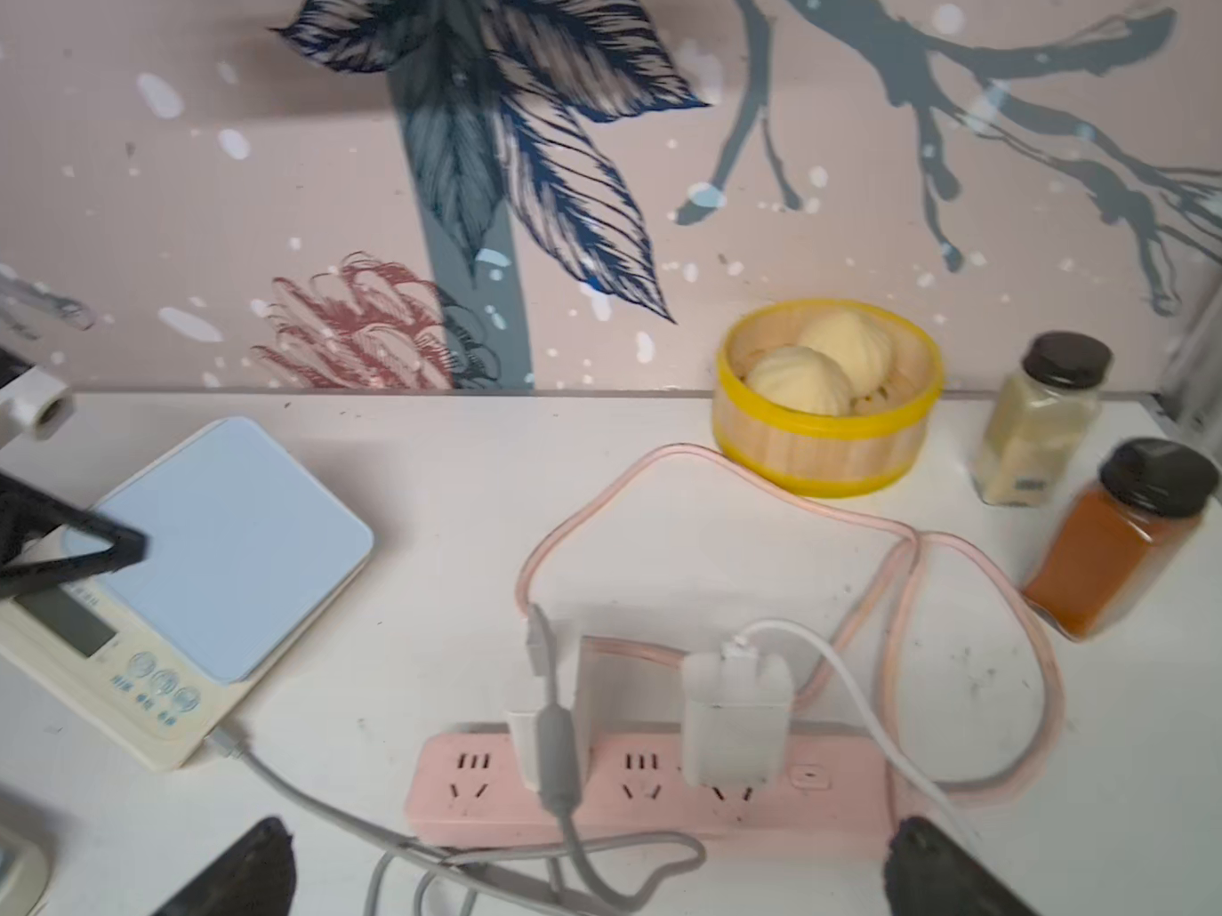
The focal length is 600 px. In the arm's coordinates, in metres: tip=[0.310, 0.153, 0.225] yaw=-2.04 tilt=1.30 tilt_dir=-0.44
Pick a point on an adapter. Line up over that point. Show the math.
Adapter: pixel (526, 747)
Where the gripper would land: below the picture
Offset right in the picture ≈ -0.039 m
Offset up in the picture ≈ 0.091 m
Picture right, in the arm's axes = (cos(yaw), sin(yaw)) = (cos(-2.04), sin(-2.04)) = (-0.452, -0.892)
Picture up, in the arm's axes = (-sin(yaw), cos(yaw)) = (0.892, -0.452)
Move = offset right · picture right + offset up · picture up = -0.039 · (-0.452, -0.892) + 0.091 · (0.892, -0.452) = (0.099, -0.006) m
Goal = tip + move = (0.310, 0.153) + (0.099, -0.006) = (0.409, 0.147) m
Distance to move = √(0.099² + (-0.006)²) = 0.099 m
Lined up before moving (within 0.02 m)? 0.099 ≥ 0.02, so no
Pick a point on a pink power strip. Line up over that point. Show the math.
Pink power strip: pixel (653, 798)
Where the gripper would land: below the picture
Offset right in the picture ≈ 0.016 m
Offset up in the picture ≈ 0.086 m
Picture right, in the arm's axes = (cos(yaw), sin(yaw)) = (cos(-2.04), sin(-2.04)) = (-0.452, -0.892)
Picture up, in the arm's axes = (-sin(yaw), cos(yaw)) = (0.892, -0.452)
Move = offset right · picture right + offset up · picture up = 0.016 · (-0.452, -0.892) + 0.086 · (0.892, -0.452) = (0.069, -0.053) m
Goal = tip + move = (0.310, 0.153) + (0.069, -0.053) = (0.379, 0.100) m
Distance to move = √(0.069² + (-0.053)²) = 0.087 m
Lined up before moving (within 0.02 m)? 0.087 ≥ 0.02, so no
